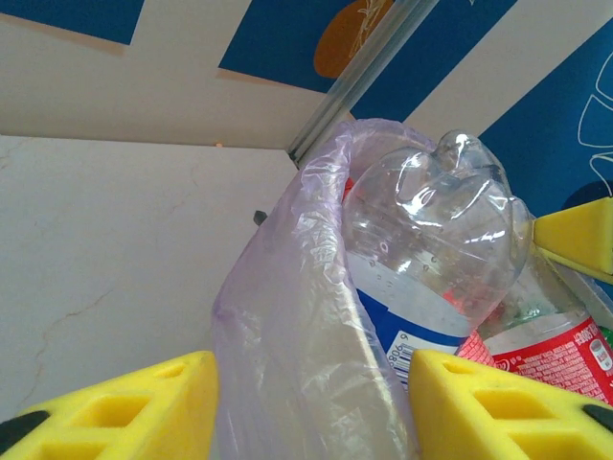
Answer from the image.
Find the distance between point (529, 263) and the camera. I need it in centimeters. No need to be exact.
19

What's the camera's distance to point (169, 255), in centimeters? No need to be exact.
44

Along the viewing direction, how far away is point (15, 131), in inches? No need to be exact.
17

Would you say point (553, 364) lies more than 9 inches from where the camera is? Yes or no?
No

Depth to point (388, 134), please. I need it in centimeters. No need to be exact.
22

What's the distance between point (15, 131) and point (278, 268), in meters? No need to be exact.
0.48

